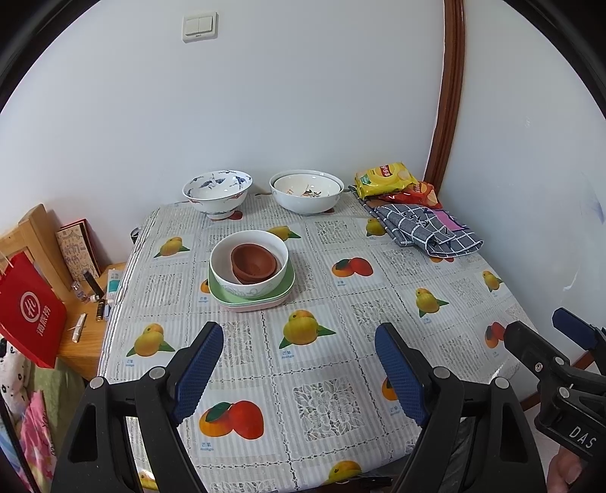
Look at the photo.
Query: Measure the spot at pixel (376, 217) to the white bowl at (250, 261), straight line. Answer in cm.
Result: roughly 37.0 centimetres
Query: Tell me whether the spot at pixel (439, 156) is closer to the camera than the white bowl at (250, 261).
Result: no
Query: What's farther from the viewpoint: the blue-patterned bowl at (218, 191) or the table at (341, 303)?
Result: the blue-patterned bowl
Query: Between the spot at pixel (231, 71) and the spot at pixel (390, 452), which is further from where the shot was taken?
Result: the spot at pixel (231, 71)
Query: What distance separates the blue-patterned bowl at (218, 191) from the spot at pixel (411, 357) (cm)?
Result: roughly 63.1 centimetres
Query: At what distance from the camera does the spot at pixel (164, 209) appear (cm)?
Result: roughly 58.6 centimetres
